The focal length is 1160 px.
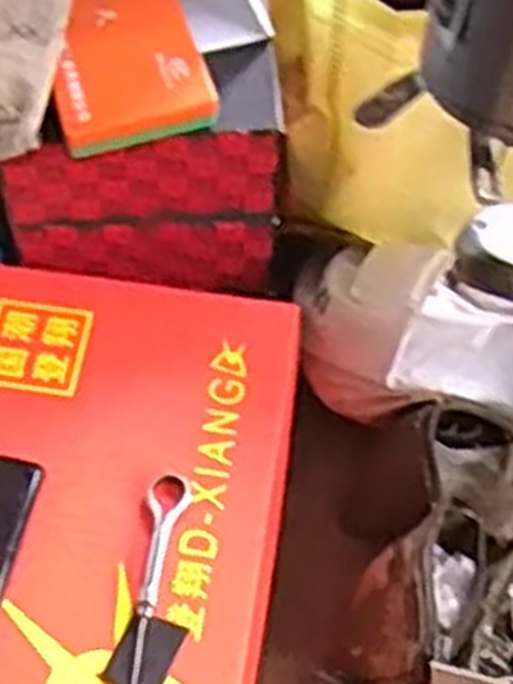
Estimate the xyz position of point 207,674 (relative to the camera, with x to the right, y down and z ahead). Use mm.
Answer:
(-27, 180, 621)

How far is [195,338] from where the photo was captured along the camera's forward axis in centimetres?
72.1

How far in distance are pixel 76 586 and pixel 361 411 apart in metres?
0.24

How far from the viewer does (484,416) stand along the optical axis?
74.6 cm

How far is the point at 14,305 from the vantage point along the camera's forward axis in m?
0.72

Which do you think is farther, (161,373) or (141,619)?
(161,373)

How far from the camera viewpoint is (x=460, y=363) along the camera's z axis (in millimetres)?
739

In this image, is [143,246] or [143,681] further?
[143,246]

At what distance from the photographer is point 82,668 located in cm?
61.5

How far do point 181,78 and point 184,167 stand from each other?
5.8 cm

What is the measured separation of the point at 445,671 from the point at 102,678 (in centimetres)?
18.5

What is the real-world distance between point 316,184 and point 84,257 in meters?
0.15

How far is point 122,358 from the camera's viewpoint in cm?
71.5

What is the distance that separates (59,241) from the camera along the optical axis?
734mm

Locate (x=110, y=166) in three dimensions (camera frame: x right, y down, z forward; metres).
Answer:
(-0.085, -0.101, 0.676)

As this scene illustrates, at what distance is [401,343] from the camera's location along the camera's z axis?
71.1 cm

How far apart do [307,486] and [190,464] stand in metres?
0.14

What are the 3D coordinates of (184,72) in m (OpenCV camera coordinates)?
(-0.041, -0.149, 0.654)

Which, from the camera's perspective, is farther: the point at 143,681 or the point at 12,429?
the point at 12,429

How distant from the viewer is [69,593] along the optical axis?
636 millimetres

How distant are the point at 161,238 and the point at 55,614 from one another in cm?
25.1
